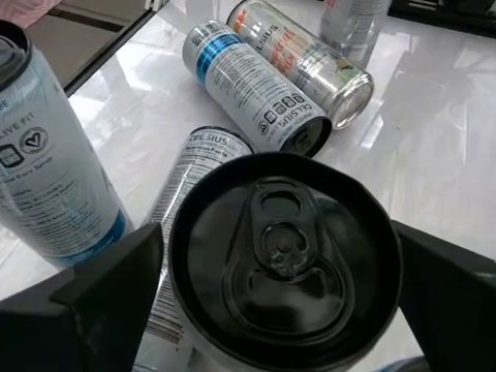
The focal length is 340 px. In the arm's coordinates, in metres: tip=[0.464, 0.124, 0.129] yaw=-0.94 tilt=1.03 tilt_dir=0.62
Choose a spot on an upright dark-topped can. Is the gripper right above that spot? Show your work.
Upright dark-topped can: at (282, 253)
Spot straight below the gripper: (271, 241)
Gap right in the picture ≈ 0.000 m
Gap up in the picture ≈ -0.017 m
Picture right, in the arm's axes = (cos(yaw), sin(yaw)) = (cos(-0.94), sin(-0.94)) = (0.590, -0.808)
Picture up, in the arm's axes = (-sin(yaw), cos(yaw)) = (0.808, 0.590)
Move = gap right · picture right + gap up · picture up = 0.000 · (0.590, -0.808) + (-0.017) · (0.808, 0.590) = (-0.014, -0.010) m
Target = tip + move = (0.464, 0.124) + (-0.014, -0.010) = (0.450, 0.114) m
Length of the move = √((-0.014)² + (-0.010)²) = 0.017 m
Lined up (within 0.02 m)? 0.017 < 0.02, so yes
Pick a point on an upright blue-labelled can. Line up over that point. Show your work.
Upright blue-labelled can: at (7, 154)
Spot straight below the gripper: (271, 241)
Gap right in the picture ≈ -0.096 m
Gap up in the picture ≈ 0.030 m
Picture right, in the arm's axes = (cos(yaw), sin(yaw)) = (cos(-0.94), sin(-0.94)) = (0.590, -0.808)
Picture up, in the arm's axes = (-sin(yaw), cos(yaw)) = (0.808, 0.590)
Move = gap right · picture right + gap up · picture up = -0.096 · (0.590, -0.808) + 0.030 · (0.808, 0.590) = (-0.032, 0.095) m
Target = tip + move = (0.464, 0.124) + (-0.032, 0.095) = (0.432, 0.219) m
Length of the move = √((-0.032)² + 0.095²) = 0.100 m
Lined up before moving (within 0.02 m)? 0.100 ≥ 0.02, so no
